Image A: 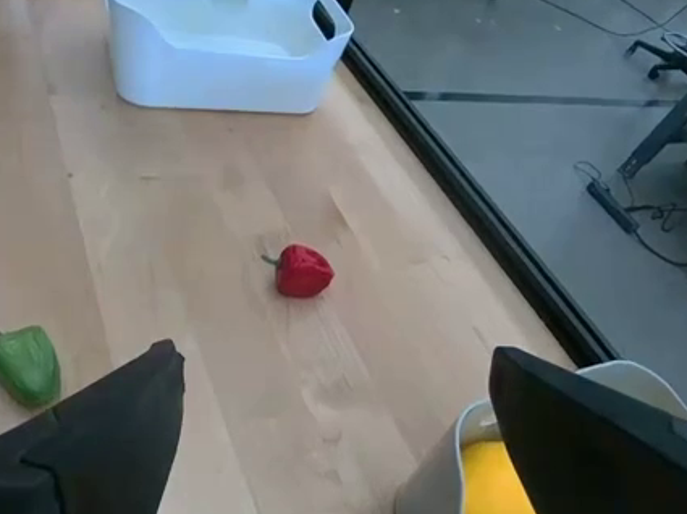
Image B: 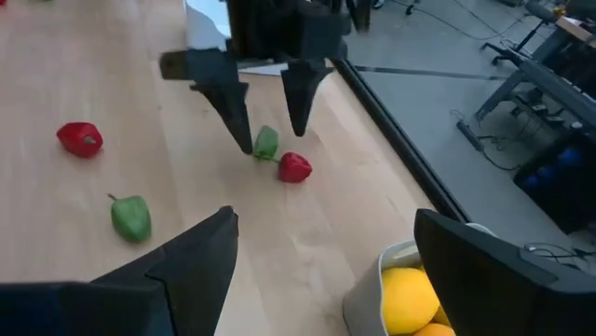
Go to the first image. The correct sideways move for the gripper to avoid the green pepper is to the right.
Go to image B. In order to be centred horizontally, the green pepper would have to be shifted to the right.
